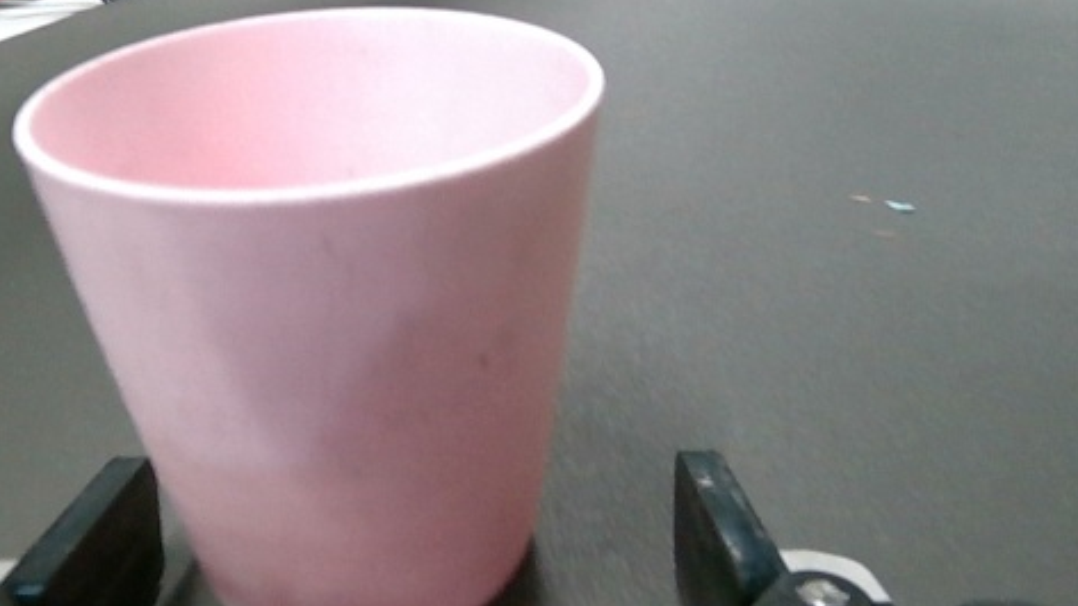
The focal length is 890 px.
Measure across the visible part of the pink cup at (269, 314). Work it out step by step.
Real size ≈ 6.3 cm
Edges: (74, 284), (561, 360)
Apparent size = sqrt((561 - 74)^2 + (360 - 284)^2) = 493 px
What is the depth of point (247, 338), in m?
0.095
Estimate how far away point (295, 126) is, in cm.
15.1
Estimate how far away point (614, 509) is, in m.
0.154
